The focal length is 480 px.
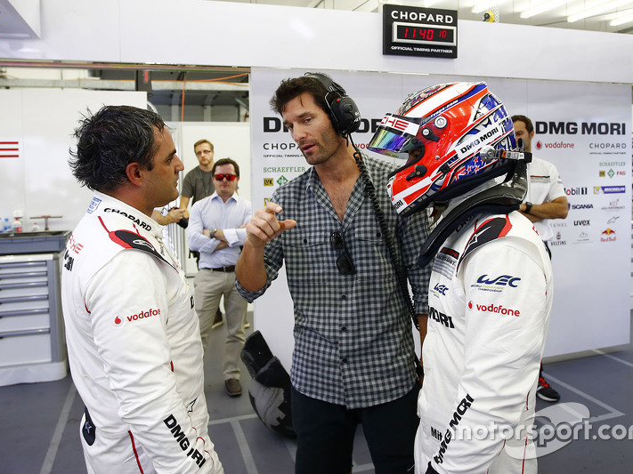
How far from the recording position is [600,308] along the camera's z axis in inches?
180

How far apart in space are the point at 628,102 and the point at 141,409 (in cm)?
508

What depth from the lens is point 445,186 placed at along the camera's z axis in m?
1.24

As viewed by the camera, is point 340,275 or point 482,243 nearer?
point 482,243

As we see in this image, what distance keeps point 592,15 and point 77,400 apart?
10547 mm

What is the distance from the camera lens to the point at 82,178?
1.38 m

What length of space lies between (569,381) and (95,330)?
4071mm

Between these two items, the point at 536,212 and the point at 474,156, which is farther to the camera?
the point at 536,212

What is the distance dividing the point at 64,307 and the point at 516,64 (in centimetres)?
392

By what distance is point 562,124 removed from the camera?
4.34 meters

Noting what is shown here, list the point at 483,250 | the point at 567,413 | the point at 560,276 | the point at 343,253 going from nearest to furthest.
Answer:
1. the point at 483,250
2. the point at 343,253
3. the point at 567,413
4. the point at 560,276

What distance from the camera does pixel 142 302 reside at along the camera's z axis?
3.70 ft

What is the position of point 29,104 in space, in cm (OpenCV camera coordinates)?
(-284, -131, 468)

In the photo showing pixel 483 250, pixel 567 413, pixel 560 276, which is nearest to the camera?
pixel 483 250

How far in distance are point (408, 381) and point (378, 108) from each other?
2615 mm

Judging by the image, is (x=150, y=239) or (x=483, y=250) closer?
(x=483, y=250)

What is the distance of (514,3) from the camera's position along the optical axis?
8665mm

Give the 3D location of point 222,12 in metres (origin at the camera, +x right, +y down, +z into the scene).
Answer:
(-0.64, -1.53, 3.24)

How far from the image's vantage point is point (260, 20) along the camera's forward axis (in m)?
3.34

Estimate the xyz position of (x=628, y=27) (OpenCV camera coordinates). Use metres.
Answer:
(6.93, -4.66, 10.75)

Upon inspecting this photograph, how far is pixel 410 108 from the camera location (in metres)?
1.29

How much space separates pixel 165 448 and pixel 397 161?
9.62 feet

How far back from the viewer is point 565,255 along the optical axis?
174 inches
